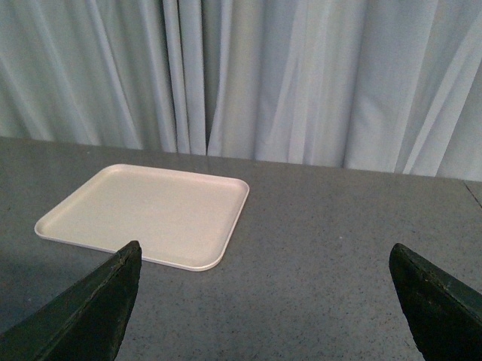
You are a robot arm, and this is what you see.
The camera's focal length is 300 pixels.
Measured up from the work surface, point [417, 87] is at 18.2 centimetres.
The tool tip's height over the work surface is 23.8 centimetres.
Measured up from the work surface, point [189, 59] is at 21.3 centimetres.
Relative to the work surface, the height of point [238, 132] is 6.2 centimetres.
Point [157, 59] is 21.2 centimetres above the work surface.
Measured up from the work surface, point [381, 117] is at 12.6 centimetres.
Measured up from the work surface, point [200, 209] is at 0.0 centimetres.
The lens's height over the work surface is 31.0 centimetres.
